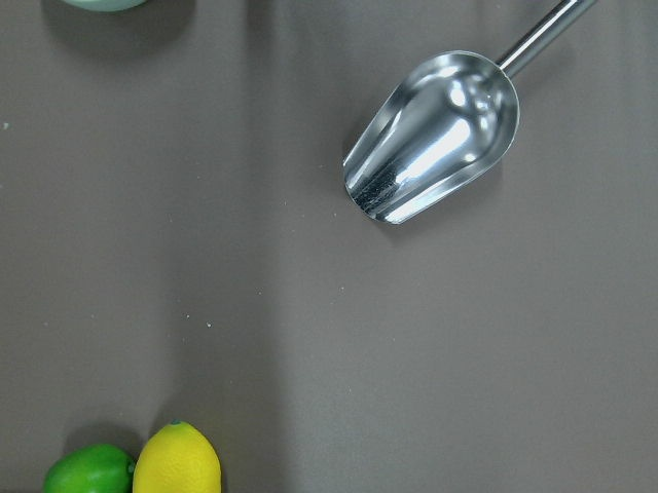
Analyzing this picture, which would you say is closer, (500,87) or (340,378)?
(500,87)

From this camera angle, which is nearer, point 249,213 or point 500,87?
point 500,87

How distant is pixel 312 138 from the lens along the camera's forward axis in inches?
15.89

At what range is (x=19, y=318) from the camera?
1.336 feet

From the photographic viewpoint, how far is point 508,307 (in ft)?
1.307

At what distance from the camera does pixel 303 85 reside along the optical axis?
0.404 metres

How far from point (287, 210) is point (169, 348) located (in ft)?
0.509

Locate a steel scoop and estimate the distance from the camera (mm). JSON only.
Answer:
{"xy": [432, 139], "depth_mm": 378}

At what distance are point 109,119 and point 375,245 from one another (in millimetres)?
252

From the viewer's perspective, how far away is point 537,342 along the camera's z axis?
0.398m

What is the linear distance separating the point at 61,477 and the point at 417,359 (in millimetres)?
291

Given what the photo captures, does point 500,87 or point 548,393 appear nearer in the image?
point 500,87

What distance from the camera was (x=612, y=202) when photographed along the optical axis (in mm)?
397

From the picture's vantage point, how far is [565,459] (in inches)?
15.62

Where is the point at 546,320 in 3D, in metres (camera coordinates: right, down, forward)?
(0.181, 0.064, 0.398)

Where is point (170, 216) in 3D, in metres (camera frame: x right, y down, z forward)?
(-0.136, -0.025, 0.405)

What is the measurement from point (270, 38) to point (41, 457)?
40.9 cm

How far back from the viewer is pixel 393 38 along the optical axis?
403 mm
